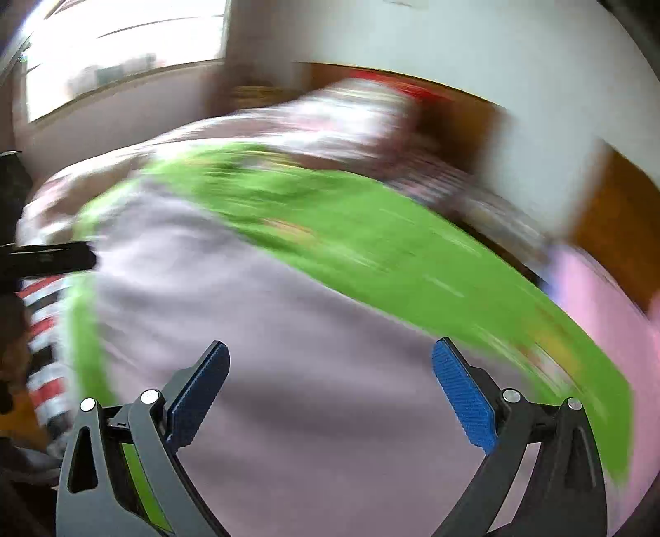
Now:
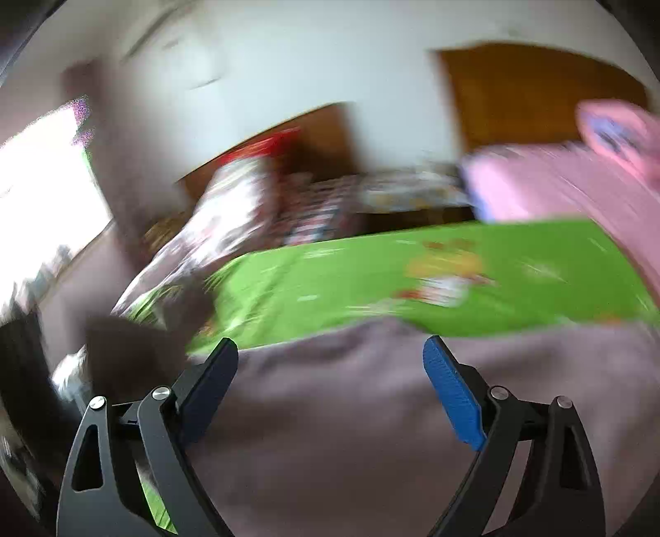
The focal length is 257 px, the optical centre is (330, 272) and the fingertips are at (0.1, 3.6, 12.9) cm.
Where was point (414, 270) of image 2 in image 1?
[530, 327]
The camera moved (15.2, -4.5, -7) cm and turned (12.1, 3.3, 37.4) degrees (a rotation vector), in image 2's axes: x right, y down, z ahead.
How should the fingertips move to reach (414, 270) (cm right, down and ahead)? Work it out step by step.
Same point in image 1: (530, 327)
Lens distortion: too large to triangulate
Estimated depth ≈ 33.8 cm
Right of the camera ≈ 11.5 cm
Down from the camera ≈ -0.4 cm
Offset = (right, down, depth) − fingertips = (11.5, -0.4, 33.8) − (0.1, 3.6, 12.9) = (11.4, -4.0, 20.9) cm
Between the fingers? no
